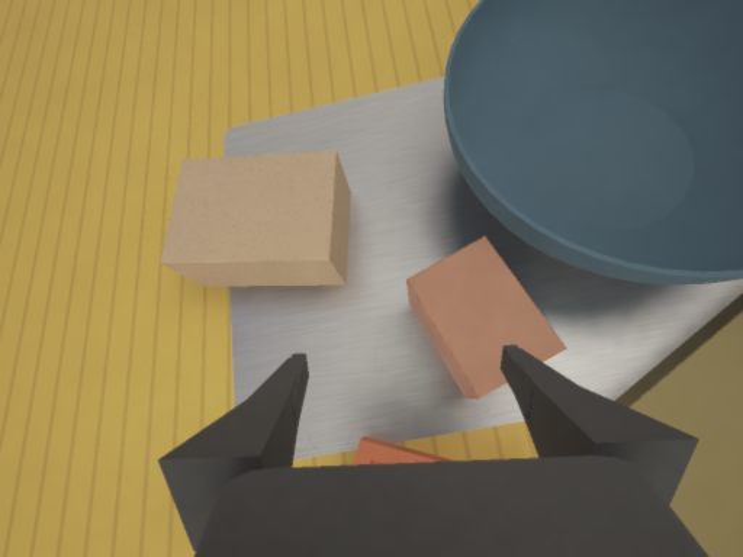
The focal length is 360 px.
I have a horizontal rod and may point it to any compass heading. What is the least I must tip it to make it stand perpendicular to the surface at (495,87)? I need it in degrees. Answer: approximately 50 deg
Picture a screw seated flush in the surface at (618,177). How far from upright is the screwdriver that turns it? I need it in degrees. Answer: approximately 0 deg
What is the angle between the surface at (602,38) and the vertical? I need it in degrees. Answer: approximately 51 deg
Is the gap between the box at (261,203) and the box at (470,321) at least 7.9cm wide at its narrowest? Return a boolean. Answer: false
